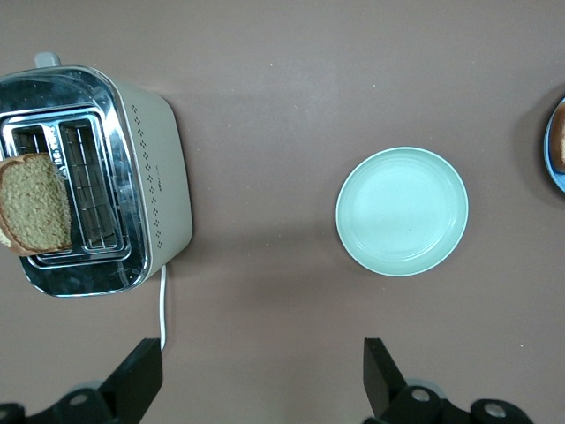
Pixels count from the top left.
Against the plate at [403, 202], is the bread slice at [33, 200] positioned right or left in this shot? Left.
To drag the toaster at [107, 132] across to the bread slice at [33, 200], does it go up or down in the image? Down.
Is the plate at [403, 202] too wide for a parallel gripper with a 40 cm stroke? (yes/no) No.
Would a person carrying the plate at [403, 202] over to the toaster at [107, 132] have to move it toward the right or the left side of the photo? Left.
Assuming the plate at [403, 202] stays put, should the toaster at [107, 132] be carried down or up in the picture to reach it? Down.
